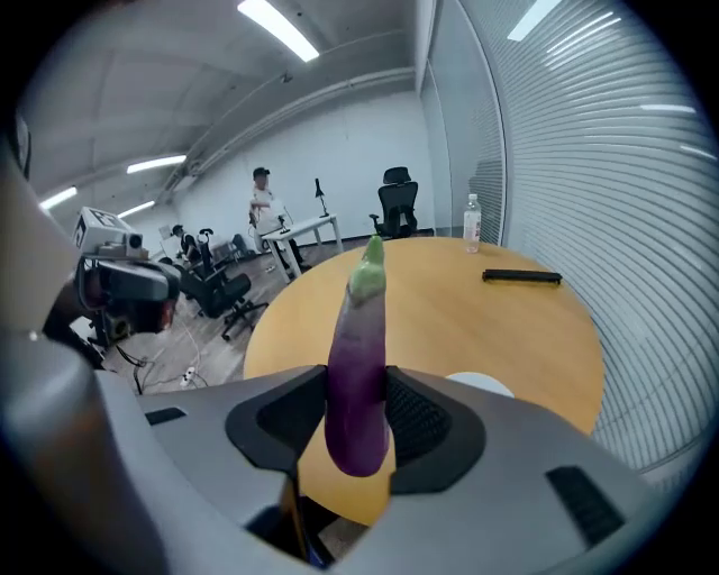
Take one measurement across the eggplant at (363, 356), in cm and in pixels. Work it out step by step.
Physical span ≈ 3.8 cm
Edges: (329, 356), (385, 356)
Span in pixels = 385 - 329 = 56 px
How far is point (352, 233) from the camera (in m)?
3.296
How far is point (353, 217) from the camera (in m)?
3.105
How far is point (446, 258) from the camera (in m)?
0.595
